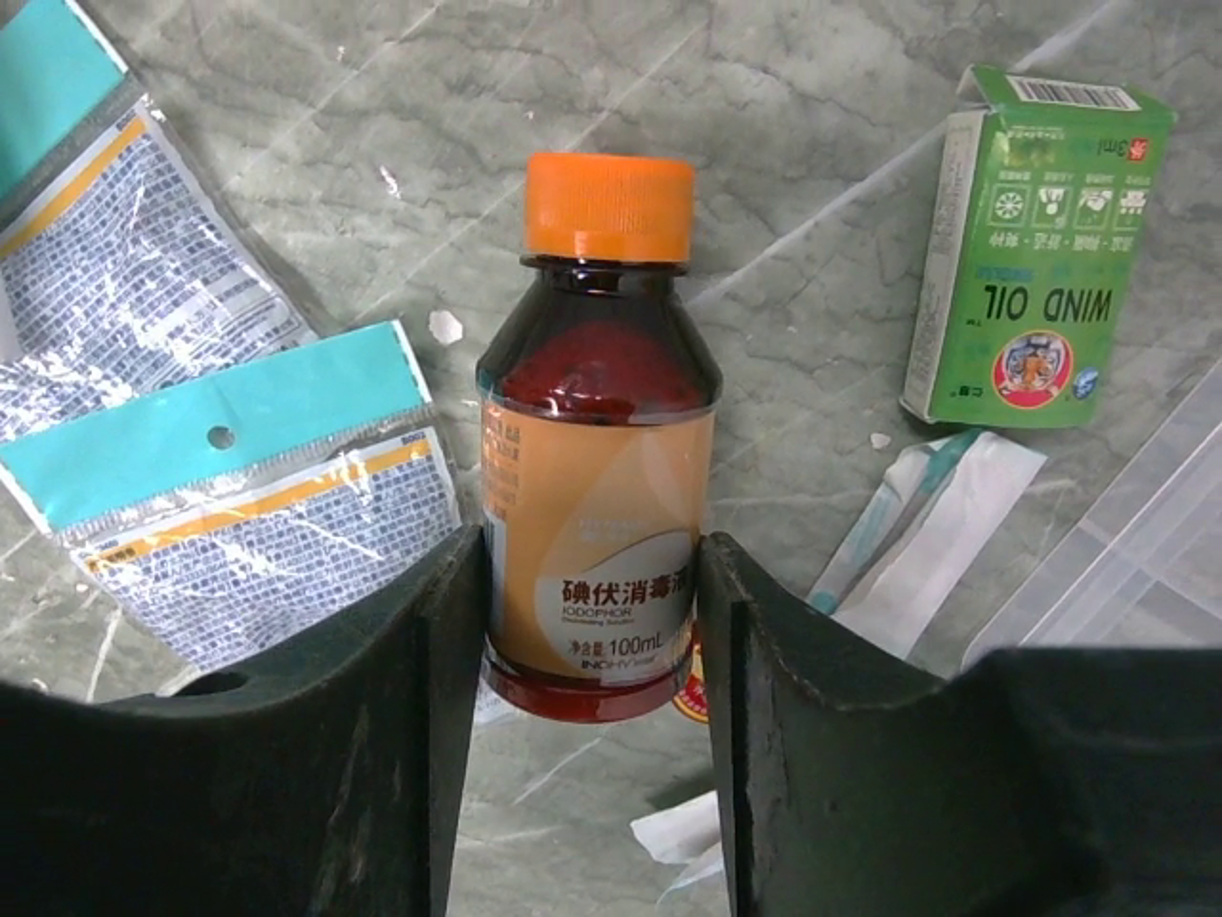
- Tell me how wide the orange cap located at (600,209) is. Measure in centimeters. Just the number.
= 1.5
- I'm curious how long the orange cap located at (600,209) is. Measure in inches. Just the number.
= 1.1
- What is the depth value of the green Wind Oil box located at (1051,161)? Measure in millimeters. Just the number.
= 127
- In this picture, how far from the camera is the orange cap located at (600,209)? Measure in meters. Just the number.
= 0.116
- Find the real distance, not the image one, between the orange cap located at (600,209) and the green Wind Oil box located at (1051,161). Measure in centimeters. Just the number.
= 7.9
